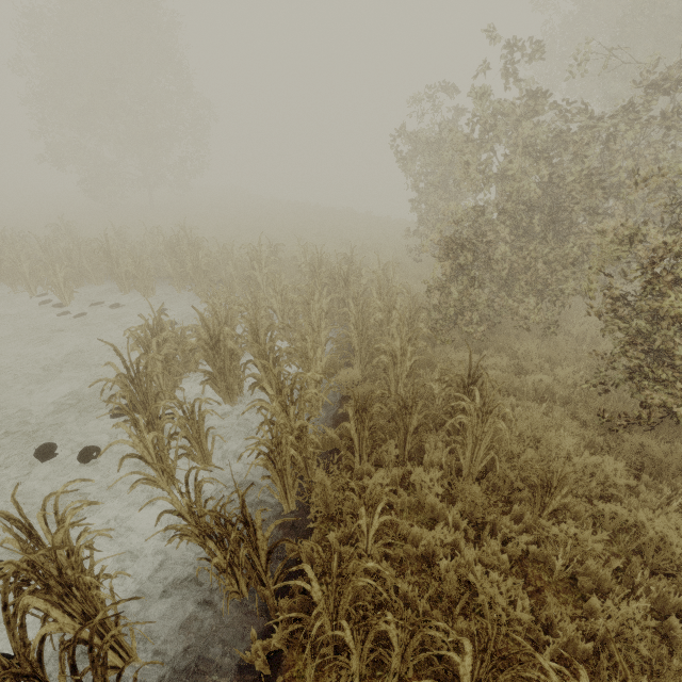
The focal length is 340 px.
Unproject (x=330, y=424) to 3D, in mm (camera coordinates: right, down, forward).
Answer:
(-182, 1505, 6137)

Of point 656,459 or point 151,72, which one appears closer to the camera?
point 656,459

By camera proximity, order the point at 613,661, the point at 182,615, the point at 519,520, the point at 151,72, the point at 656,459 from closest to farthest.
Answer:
the point at 613,661, the point at 182,615, the point at 519,520, the point at 656,459, the point at 151,72

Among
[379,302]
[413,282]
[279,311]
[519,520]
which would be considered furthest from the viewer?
[413,282]

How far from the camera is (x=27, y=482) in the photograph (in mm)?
5398

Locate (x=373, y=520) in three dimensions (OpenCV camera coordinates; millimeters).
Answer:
(350, 1931, 3668)

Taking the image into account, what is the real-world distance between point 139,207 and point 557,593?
3499 cm

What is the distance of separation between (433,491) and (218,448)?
3602 mm

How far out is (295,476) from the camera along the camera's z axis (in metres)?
4.61

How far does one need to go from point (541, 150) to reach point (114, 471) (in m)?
9.78

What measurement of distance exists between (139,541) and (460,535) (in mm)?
4097

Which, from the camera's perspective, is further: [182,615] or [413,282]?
[413,282]

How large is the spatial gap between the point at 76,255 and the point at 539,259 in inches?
572

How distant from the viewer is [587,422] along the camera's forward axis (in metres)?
5.76

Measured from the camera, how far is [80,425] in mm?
6488

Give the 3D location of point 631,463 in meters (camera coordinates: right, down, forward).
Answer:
(4.31, 1.81, 5.06)

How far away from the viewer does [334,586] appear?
281cm

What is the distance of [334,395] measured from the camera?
6.89 metres

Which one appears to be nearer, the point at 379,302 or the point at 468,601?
the point at 468,601

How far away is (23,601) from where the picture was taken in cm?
234

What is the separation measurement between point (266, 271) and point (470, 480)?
300 inches

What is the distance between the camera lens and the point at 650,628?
3189 millimetres

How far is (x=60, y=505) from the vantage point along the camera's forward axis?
502cm
